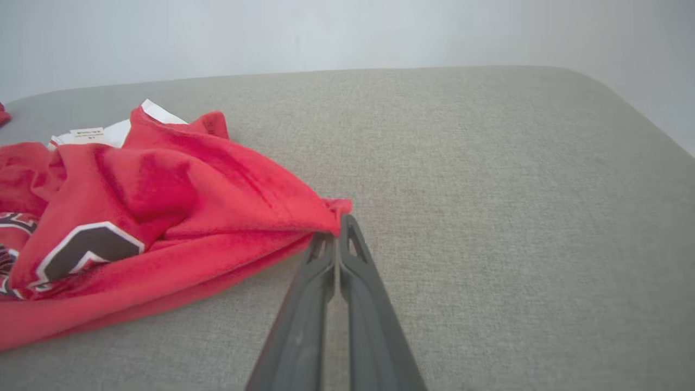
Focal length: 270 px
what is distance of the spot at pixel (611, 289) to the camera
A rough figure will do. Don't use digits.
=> one hundred forty-eight millimetres
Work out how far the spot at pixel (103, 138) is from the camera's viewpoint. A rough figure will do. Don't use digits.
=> two hundred sixty-eight millimetres
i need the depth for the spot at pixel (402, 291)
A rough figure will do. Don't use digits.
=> one hundred fifty-eight millimetres
